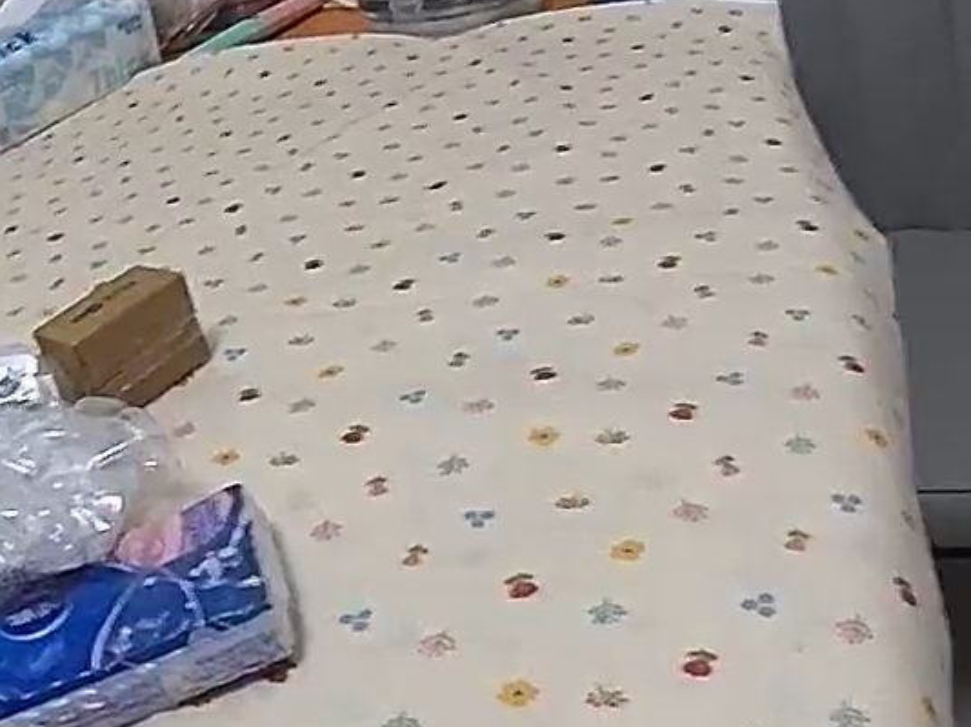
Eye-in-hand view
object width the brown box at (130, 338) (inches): 2.0
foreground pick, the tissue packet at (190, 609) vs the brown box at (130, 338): tissue packet
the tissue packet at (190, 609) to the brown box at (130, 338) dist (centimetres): 13.1
